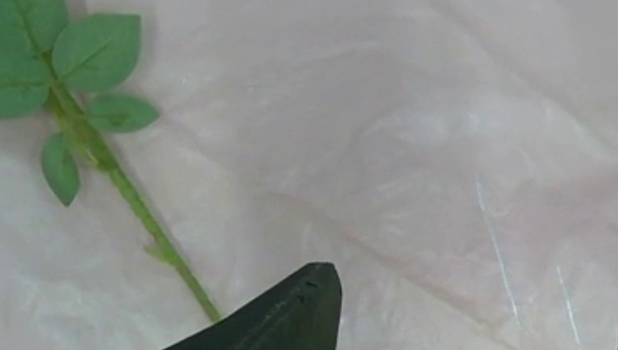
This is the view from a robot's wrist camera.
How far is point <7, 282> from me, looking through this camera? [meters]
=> about 0.360 m
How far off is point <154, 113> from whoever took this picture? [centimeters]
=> about 36.7 cm
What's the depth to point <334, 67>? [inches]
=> about 15.5 in
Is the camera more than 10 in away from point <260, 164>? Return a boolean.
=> true
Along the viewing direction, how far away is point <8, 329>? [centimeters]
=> about 35.8 cm
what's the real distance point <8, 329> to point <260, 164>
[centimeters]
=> about 13.8 cm
